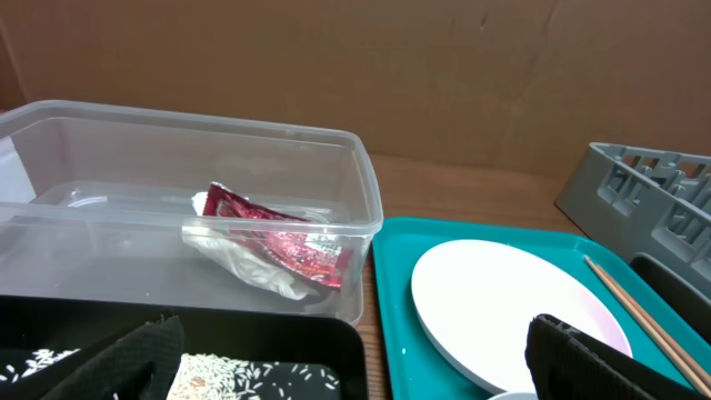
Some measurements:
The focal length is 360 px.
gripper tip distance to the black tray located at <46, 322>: 25.0 centimeters
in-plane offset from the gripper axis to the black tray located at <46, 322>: left: 20.3 centimeters; down: 10.2 centimeters
